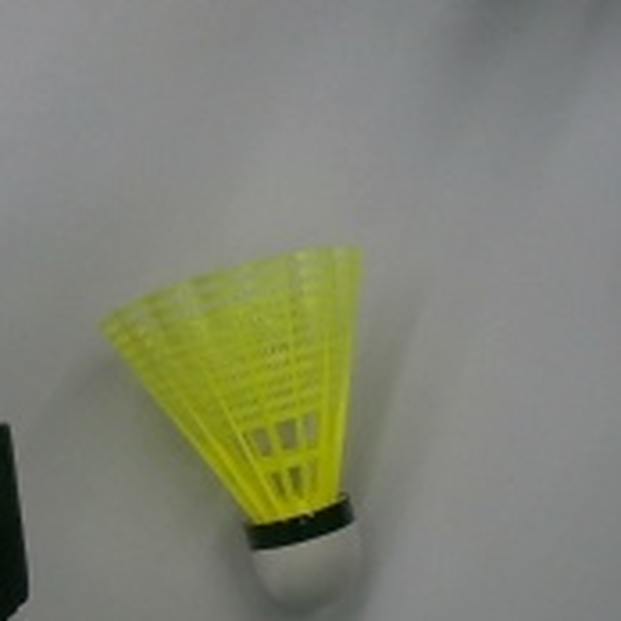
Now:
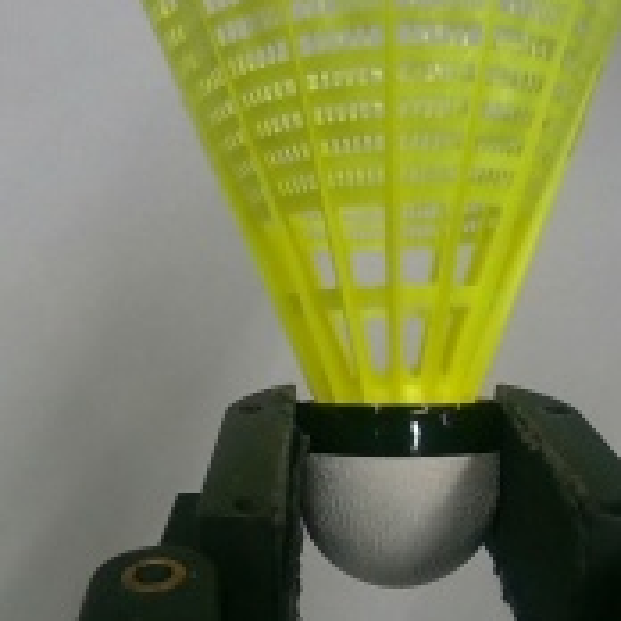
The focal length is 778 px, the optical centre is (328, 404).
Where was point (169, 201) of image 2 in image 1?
[89, 287]
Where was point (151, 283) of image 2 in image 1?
[79, 374]
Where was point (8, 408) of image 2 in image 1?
out of view
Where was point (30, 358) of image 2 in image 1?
out of view
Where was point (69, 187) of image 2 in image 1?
out of view
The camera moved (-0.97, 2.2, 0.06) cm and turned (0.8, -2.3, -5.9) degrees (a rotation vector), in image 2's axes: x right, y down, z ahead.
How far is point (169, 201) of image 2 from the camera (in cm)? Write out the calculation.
Same point in image 1: (89, 287)
Lens distortion: small
With the camera's turn undone = (89, 287) rotated by (-0.8, 2.3, 5.9) degrees = (136, 277)
Disparity in y = 277 - 201 = 76 px
Pixels from centre = 277 - 404 = -127 px
Depth = (focal length * move down - pixels from centre * move ahead) / disparity = (778 * 2.2 - (-127) * 0.06) / 76 = (1711.6 - (-7.62)) / 76 = 1719.22 / 76 = 22.6 cm
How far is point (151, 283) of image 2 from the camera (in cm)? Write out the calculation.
Same point in image 1: (79, 374)
Lens distortion: small
With the camera's turn undone = (79, 374) rotated by (-0.8, 2.3, 5.9) degrees = (117, 362)
Disparity in y = 362 - 283 = 79 px
Pixels from centre = 362 - 404 = -42 px
Depth = (focal length * move down - pixels from centre * move ahead) / disparity = (778 * 2.2 - (-42) * 0.06) / 79 = (1711.6 - (-2.52)) / 79 = 1714.12 / 79 = 21.7 cm
